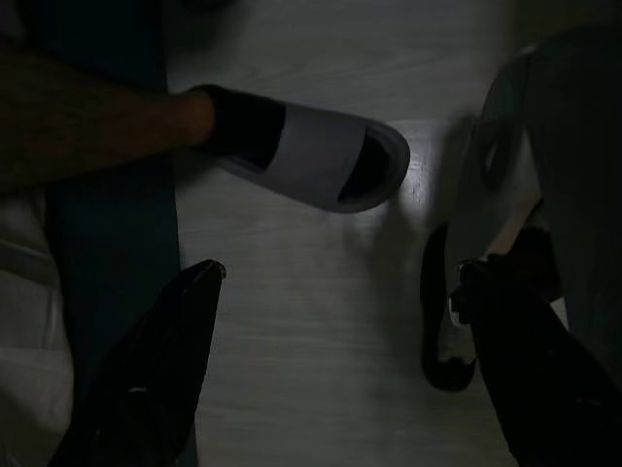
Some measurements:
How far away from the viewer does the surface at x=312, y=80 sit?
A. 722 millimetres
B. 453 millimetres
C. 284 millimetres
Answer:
B
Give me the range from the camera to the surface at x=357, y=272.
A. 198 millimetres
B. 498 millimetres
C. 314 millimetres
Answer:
B
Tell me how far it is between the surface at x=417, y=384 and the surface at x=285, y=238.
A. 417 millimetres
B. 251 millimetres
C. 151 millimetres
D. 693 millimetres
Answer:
B
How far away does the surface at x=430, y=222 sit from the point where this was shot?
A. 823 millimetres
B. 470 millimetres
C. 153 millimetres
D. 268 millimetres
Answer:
B
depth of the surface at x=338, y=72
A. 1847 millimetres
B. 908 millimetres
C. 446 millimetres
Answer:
C
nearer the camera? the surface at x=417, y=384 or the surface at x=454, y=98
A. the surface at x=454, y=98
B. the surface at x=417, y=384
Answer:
A
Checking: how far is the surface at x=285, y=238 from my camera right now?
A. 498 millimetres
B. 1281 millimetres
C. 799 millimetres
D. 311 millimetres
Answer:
A
